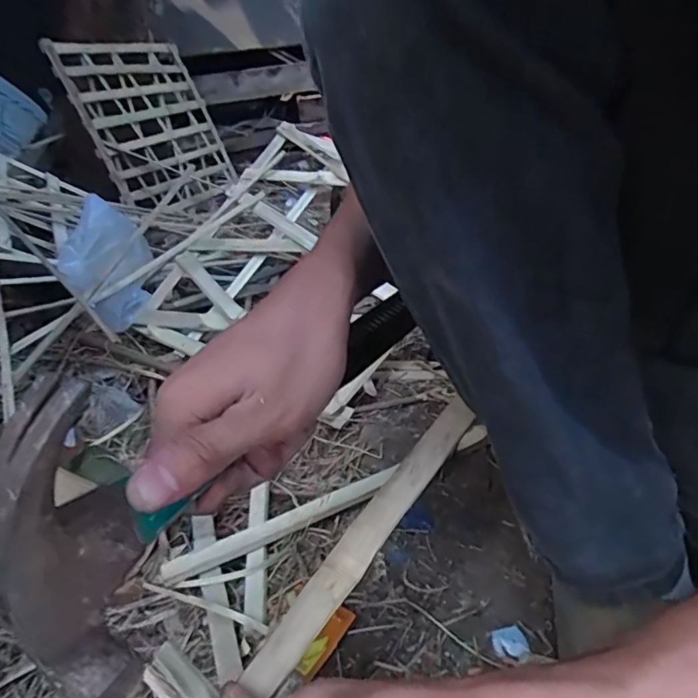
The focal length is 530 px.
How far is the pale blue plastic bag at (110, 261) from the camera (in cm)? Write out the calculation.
Edge pixels: (89, 194), (123, 332)
Real size ≈ 23.0 cm
Size in the image = √((123 − 89)² + (332 − 194)²) = 142 px
Depth = focal length × real size / size in the image = 530 × 23.0 / 142 = 85.8 cm
